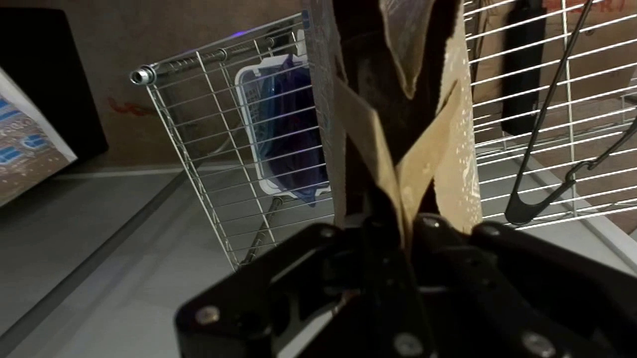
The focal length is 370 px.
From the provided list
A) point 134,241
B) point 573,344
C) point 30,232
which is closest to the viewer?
point 573,344

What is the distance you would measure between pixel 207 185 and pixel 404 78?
4.575ft

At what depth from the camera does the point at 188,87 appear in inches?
61.73

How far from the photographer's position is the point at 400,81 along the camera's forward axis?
0.149 meters

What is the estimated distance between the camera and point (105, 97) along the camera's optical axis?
1.646 metres

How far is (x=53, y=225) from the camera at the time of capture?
1268mm

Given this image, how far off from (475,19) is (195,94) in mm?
1201

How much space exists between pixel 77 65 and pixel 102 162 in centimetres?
45.1

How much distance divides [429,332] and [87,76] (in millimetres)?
1937

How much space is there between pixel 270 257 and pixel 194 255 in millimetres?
978

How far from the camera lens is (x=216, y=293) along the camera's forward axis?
94mm

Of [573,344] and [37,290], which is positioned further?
[37,290]

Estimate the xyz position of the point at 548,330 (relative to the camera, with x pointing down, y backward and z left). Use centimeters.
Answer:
(3.0, -7.2, -4.5)

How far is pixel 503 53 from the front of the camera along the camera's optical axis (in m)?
0.731

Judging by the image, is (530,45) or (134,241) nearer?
(530,45)

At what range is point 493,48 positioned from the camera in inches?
29.38

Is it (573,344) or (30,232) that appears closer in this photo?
(573,344)

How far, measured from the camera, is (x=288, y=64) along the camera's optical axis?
27.28 inches

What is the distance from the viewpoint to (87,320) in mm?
811

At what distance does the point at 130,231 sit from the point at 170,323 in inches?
9.65

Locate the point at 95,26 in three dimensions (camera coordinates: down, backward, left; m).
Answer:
(-0.643, -1.524, 0.940)

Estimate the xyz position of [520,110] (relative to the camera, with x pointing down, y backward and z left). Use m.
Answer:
(-0.146, -0.761, -0.416)

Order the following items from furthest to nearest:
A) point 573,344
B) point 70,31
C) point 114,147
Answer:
point 114,147 → point 70,31 → point 573,344
